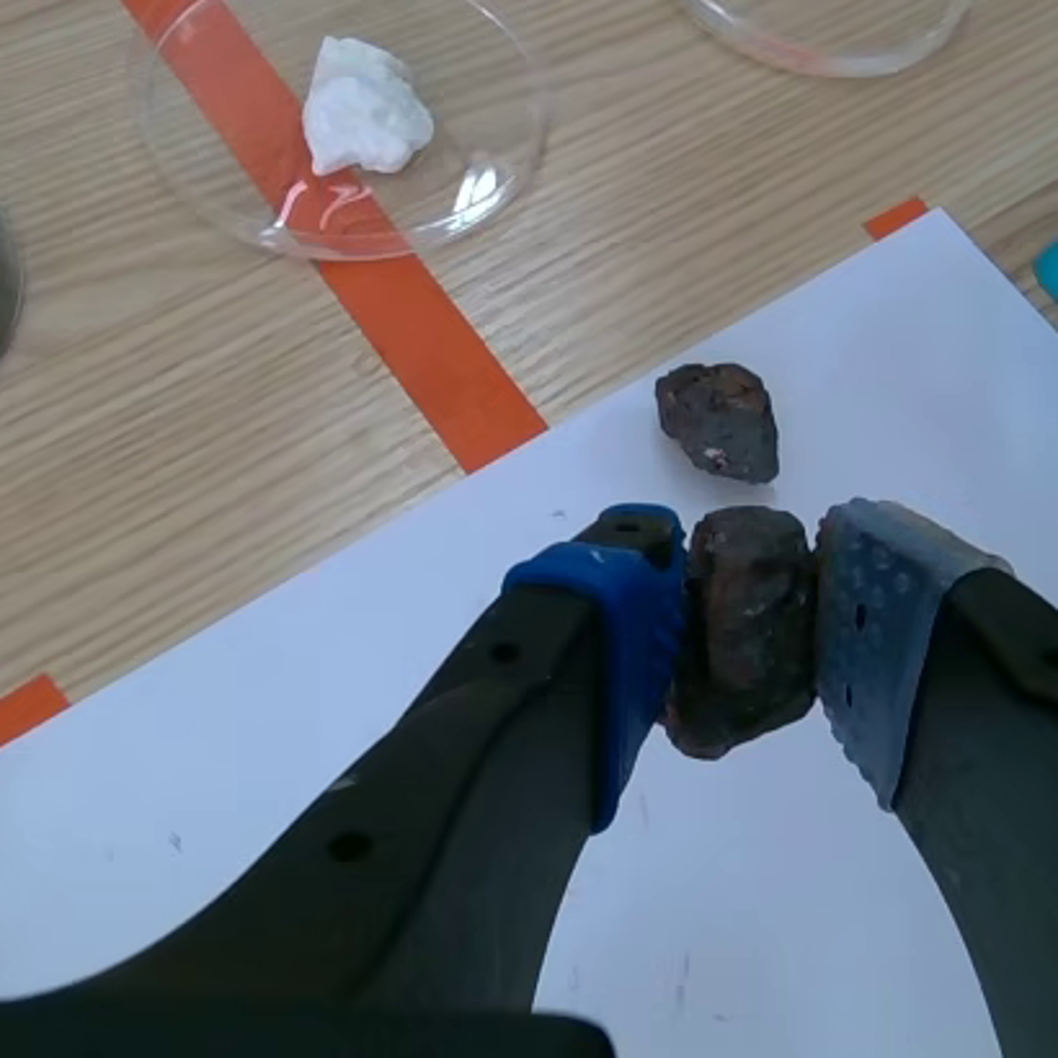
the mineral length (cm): 3.5
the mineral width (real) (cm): 1.9
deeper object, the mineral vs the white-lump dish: white-lump dish
